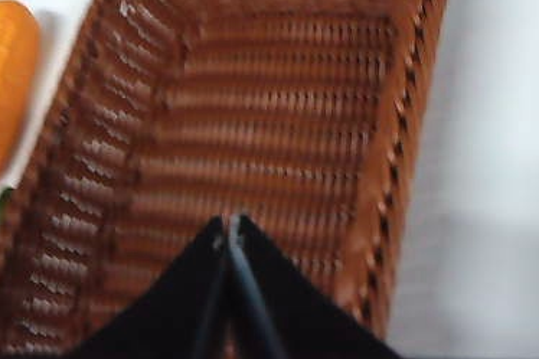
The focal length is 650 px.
Estimate how far from the lens the basket at pixel x=250, y=65 is. Answer in mm. Roughly is fine. Say it as you would aloud.
Answer:
three hundred seventy-six millimetres
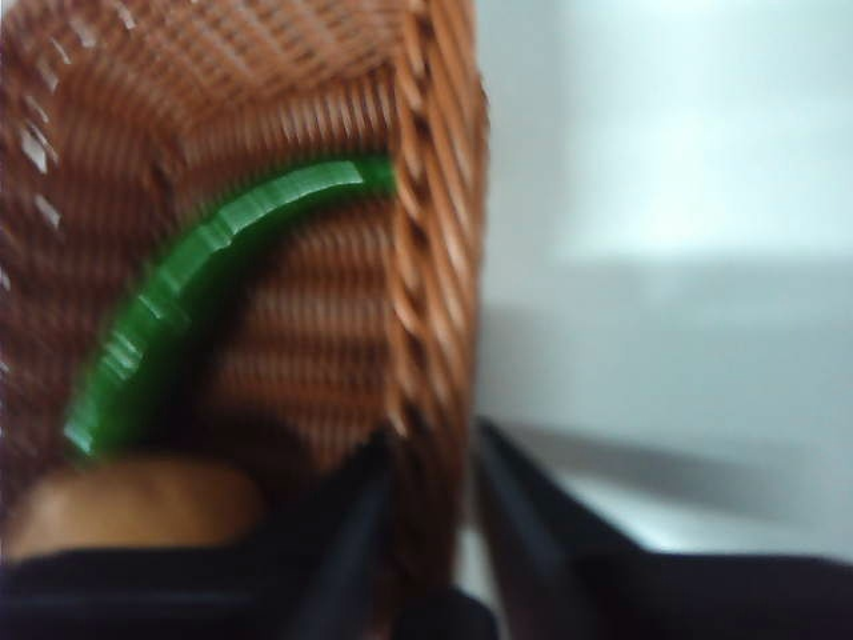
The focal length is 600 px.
Estimate how far from the lens the tan potato at pixel x=140, y=500 is. Answer in mm. Roughly is fine. Say it as you would aloud.
Answer:
one hundred forty-nine millimetres
